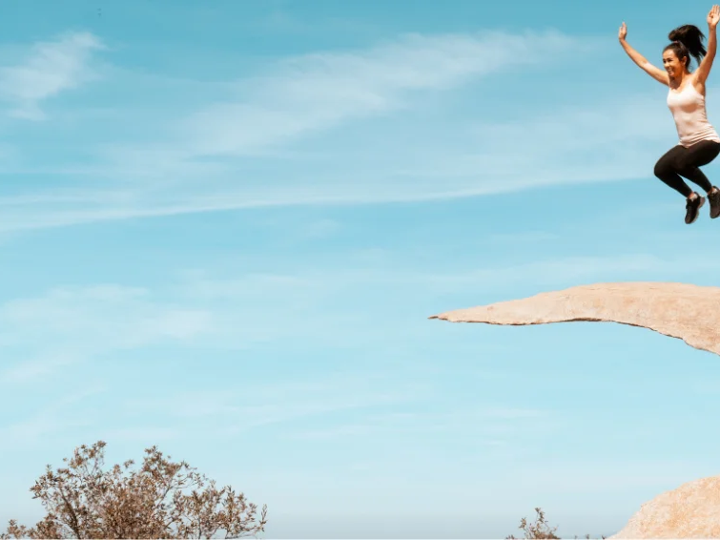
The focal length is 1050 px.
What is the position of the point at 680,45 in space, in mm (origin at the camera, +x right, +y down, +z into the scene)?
(4145, -2905, 13505)

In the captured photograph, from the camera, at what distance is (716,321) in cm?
1181

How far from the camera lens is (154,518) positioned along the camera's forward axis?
50.9 feet

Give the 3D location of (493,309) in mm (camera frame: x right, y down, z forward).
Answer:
(1662, 492, 13057)

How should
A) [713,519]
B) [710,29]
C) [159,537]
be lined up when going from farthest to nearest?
[159,537] → [710,29] → [713,519]

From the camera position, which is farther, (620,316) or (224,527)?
(224,527)

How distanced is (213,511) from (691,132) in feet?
28.6

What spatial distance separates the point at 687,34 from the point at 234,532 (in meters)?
9.47

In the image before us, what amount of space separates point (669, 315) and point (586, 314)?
944 mm

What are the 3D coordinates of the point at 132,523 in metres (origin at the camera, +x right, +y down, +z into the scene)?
(-3.31, 3.68, 15.44)

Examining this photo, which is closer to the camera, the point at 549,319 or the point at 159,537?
the point at 549,319

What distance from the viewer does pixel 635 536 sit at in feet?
35.4

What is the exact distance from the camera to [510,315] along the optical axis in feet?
41.8

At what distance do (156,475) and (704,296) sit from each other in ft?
27.8

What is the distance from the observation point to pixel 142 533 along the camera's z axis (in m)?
15.3

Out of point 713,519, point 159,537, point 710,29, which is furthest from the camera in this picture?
point 159,537

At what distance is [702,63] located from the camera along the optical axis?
519 inches

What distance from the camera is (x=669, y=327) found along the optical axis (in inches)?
462

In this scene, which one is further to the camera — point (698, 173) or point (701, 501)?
point (698, 173)

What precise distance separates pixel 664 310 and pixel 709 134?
278 centimetres

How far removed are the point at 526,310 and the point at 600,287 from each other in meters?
1.11

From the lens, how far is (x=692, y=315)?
39.0 ft

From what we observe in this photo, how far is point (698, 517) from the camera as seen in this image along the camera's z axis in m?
10.6
